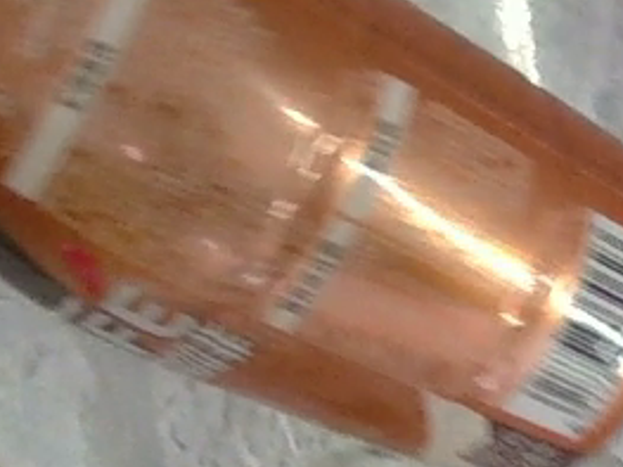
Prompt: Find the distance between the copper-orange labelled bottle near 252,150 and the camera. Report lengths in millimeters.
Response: 99 mm

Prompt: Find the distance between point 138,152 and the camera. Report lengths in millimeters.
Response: 97 mm

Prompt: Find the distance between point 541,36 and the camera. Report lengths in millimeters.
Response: 174 mm

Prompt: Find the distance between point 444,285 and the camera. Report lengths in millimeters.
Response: 109 mm

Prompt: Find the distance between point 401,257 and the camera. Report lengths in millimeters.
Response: 107 mm

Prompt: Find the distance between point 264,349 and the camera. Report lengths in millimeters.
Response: 110 mm

